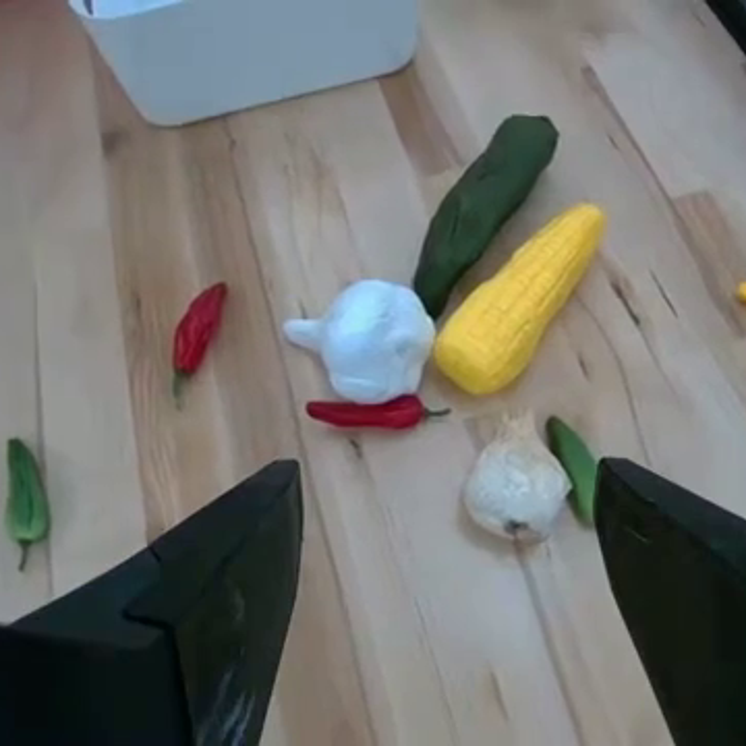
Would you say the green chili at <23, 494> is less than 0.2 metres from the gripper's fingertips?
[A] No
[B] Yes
[A]
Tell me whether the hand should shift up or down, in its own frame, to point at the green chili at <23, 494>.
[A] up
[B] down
[B]
